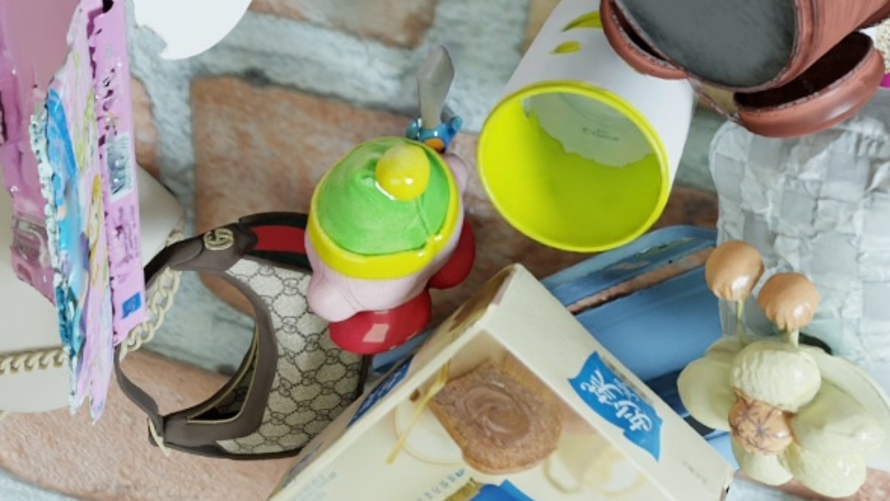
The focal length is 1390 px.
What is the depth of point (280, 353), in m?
0.743
